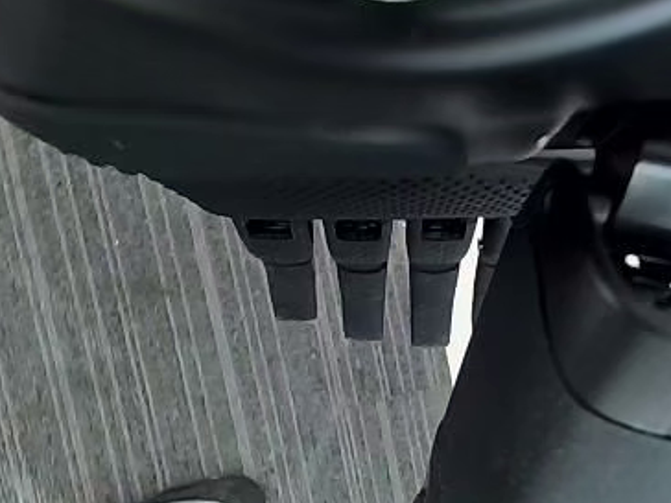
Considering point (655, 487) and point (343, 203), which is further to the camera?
point (343, 203)

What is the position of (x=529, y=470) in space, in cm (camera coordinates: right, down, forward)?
(2.4, 2.7, 6.4)

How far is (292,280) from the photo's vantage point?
16.5 cm

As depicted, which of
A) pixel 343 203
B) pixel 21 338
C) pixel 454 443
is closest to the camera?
pixel 454 443

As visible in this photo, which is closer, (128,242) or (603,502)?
(603,502)

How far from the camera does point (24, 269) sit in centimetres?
58.2

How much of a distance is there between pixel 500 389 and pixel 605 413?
0.013m

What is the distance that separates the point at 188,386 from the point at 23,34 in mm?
593

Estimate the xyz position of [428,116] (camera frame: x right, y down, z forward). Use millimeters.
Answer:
(10, -14, 59)

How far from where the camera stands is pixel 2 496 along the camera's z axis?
21.55 inches

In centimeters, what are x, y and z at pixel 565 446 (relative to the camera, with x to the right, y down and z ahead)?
(2.7, 2.3, 6.0)

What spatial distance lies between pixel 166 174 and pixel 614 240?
57 mm

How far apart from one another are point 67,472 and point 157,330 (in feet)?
0.525

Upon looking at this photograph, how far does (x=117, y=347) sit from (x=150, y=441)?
10.3cm

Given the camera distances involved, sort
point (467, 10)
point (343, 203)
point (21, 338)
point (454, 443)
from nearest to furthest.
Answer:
point (467, 10), point (454, 443), point (343, 203), point (21, 338)

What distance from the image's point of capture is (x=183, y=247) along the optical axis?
63.5cm

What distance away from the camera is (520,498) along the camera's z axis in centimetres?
6.7

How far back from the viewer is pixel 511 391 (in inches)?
2.55

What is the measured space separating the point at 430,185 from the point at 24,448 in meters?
0.598

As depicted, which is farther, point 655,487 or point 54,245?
point 54,245

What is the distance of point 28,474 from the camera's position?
1.824ft

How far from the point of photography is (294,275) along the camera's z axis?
0.162m

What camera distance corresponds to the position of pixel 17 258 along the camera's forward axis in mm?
582
